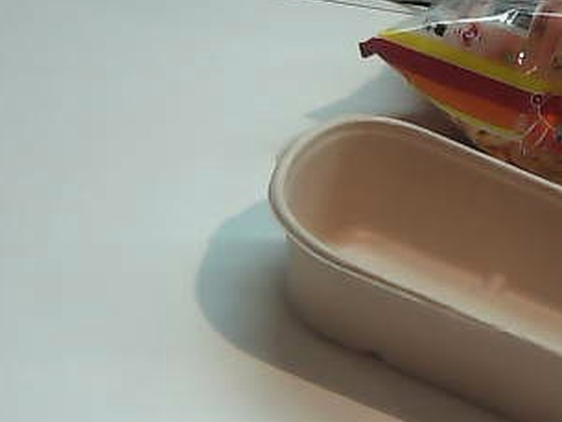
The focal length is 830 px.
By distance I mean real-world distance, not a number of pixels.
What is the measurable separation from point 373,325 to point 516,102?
176 millimetres

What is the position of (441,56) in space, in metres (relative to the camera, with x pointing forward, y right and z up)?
(0.404, 0.077, 0.075)

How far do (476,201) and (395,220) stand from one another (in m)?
0.036

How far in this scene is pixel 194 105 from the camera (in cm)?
42.7

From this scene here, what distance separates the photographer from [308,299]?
0.294 metres

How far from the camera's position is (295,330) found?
310 millimetres

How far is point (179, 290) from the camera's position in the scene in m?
0.315

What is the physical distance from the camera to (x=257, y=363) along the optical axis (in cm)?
29.3

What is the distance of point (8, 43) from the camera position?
434mm

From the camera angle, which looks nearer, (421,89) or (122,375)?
(122,375)

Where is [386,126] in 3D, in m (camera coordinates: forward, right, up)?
(0.348, 0.043, 0.035)

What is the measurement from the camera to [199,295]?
31.5cm

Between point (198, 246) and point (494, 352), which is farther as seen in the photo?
point (198, 246)

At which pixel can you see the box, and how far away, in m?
(422,338), 0.280 m

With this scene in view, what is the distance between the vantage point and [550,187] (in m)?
0.337

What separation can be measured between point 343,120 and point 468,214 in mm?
66

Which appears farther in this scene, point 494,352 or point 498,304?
point 498,304

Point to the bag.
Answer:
(538, 89)

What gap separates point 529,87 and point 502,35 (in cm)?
2.8
